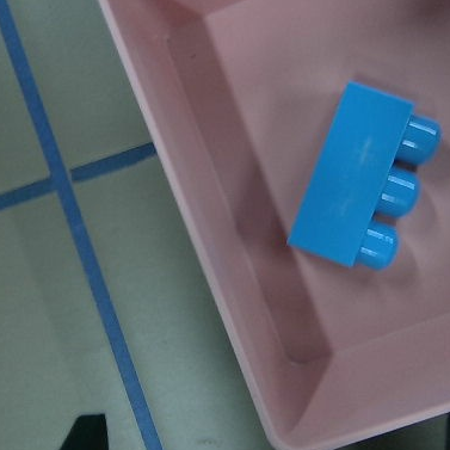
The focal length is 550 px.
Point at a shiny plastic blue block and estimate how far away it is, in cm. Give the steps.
Pixel: (357, 185)
Opposite edges: (336, 262), (398, 98)
Size in pixels = sqrt((398 - 336)**2 + (262 - 98)**2) = 175 px
Actual size ~ 9.4 cm
Depth = focal length * actual size / size in pixels = 550 * 9.4 / 175 = 29.5 cm
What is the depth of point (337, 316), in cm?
33.3
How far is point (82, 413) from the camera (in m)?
0.35
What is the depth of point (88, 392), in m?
0.35
